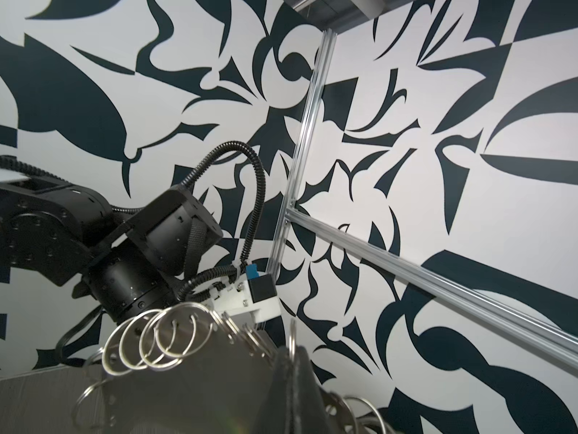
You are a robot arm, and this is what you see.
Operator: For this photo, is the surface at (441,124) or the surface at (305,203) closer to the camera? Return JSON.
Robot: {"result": "surface at (441,124)"}
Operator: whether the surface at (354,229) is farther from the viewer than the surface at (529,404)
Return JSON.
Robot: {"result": true}
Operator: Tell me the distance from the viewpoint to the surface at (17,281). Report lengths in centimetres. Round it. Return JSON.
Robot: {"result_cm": 52}
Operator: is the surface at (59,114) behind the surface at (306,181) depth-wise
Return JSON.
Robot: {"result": false}
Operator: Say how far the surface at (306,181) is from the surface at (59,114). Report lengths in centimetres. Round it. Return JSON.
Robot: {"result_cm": 60}
